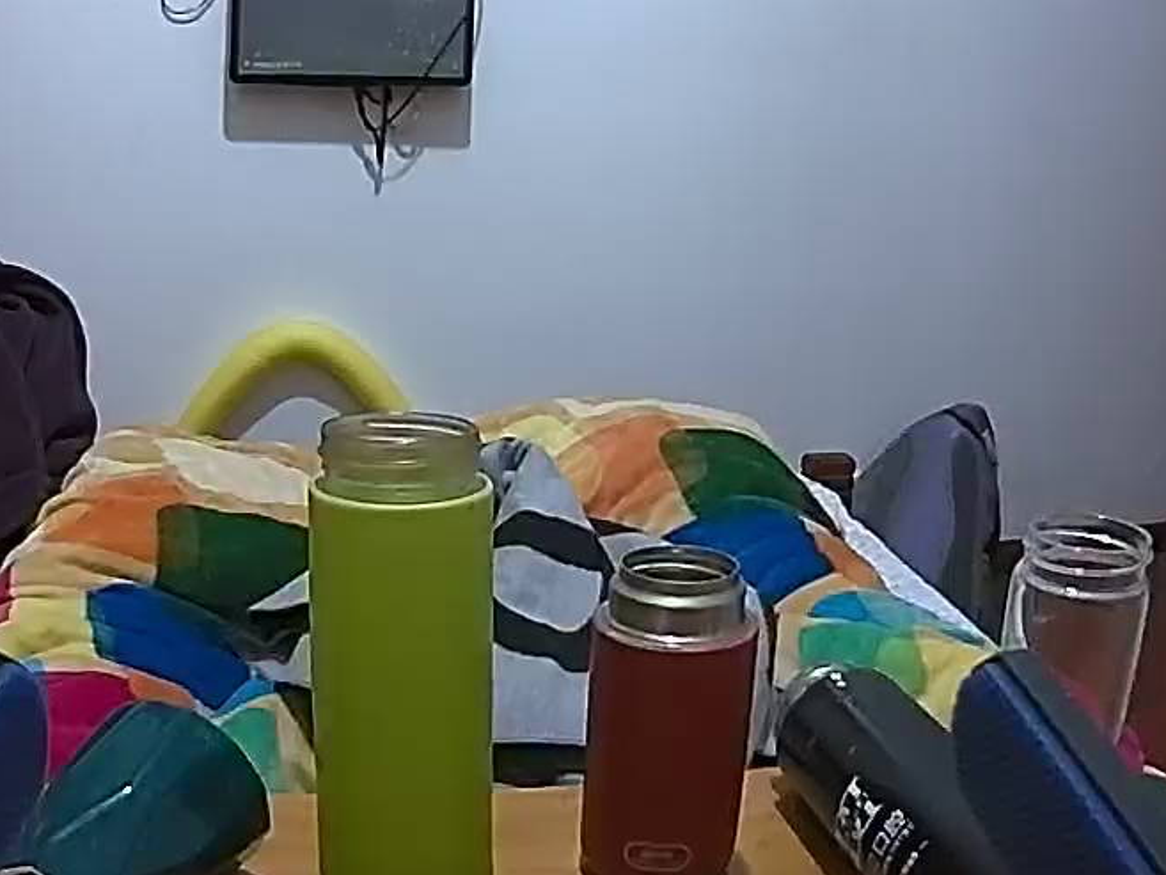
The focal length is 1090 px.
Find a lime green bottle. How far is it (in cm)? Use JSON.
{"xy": [398, 513], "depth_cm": 33.6}
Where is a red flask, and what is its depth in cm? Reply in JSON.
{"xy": [675, 641], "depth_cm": 36.3}
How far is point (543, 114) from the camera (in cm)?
187.6
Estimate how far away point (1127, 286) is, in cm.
213.1
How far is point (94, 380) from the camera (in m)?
1.855
